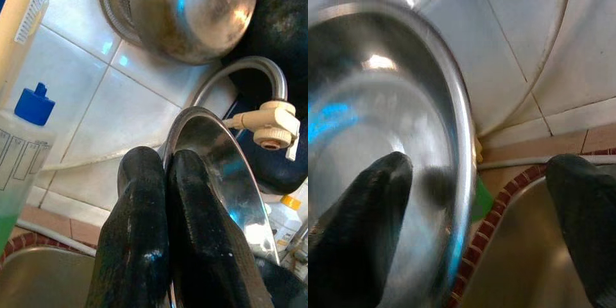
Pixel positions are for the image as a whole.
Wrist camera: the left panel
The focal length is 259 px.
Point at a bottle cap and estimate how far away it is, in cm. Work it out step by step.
Position in the image: (36, 105)
Edges: (27, 121), (44, 85)
Span in the image = sqrt((44 - 27)**2 + (121 - 85)**2) = 40 px
True span ~ 3.8 cm
Depth = focal length * true span / span in the image = 259 * 3.8 / 40 = 24.6 cm
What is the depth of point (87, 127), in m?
0.431
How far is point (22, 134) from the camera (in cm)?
22.5
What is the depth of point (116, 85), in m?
0.428
